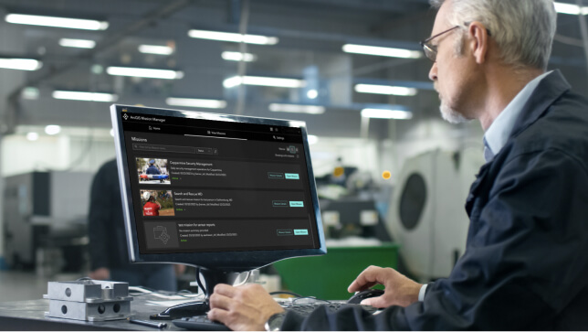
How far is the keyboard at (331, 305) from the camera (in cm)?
137.0
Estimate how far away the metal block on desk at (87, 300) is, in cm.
124.1
